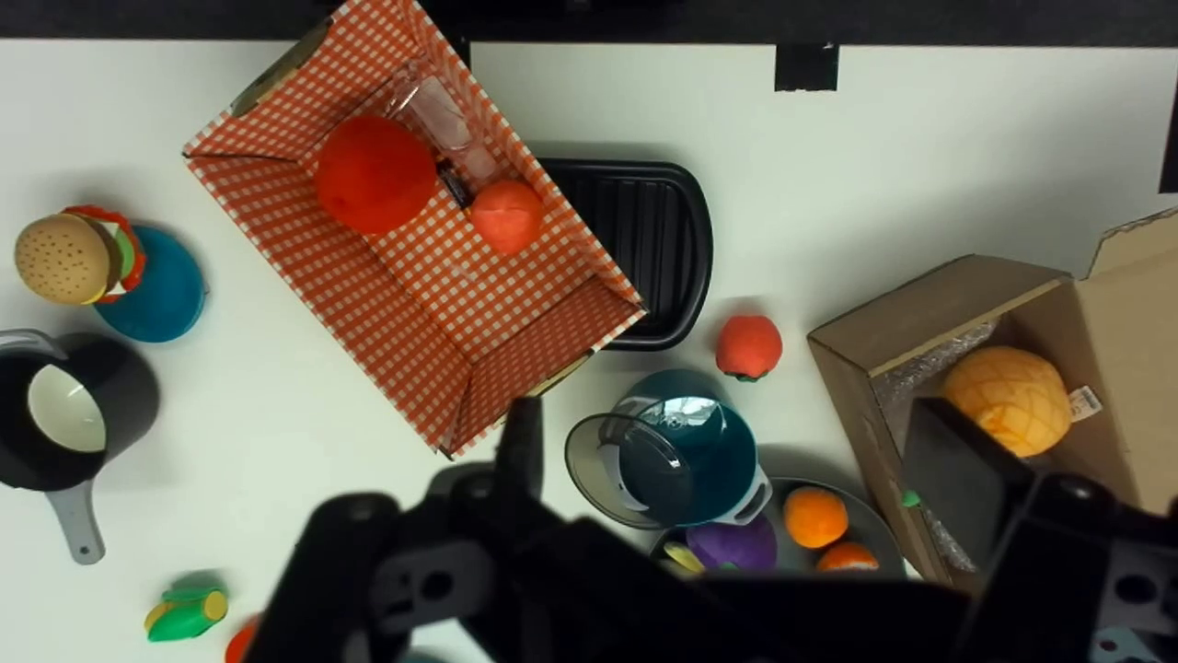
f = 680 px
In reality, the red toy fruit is 5 cm wide.
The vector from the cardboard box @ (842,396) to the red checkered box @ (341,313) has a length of 40 cm.
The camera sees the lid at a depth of 54 cm.
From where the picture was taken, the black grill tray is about 56 cm away.
